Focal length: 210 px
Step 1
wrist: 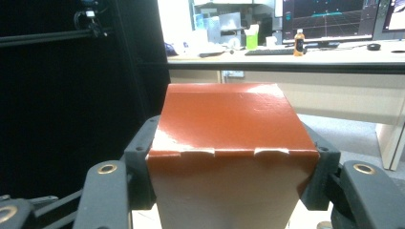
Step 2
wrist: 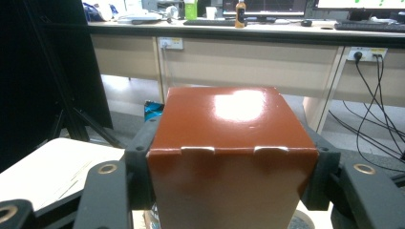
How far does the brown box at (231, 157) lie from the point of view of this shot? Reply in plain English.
Maybe 2.6 in.

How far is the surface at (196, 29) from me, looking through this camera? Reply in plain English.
Estimated at 35.1 in.

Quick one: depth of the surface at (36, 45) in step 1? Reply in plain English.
About 40.9 in.

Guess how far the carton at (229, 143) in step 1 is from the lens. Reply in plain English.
Roughly 2.7 in.

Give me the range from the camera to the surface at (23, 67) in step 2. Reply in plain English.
Somewhere near 42.0 in.

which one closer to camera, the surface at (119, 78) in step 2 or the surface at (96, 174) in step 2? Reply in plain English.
The surface at (96, 174) in step 2 sits closer.

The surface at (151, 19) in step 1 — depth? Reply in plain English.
It's roughly 49.6 in from the lens.

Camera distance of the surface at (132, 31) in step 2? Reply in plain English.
I'd say 38.9 in.

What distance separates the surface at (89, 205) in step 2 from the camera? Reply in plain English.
It's roughly 2.1 in from the lens.

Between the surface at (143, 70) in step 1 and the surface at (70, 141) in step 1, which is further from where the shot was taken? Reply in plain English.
My answer is the surface at (143, 70) in step 1.

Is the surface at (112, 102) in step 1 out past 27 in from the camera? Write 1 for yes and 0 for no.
1

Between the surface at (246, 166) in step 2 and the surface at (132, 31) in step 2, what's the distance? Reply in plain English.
Roughly 42.1 in.

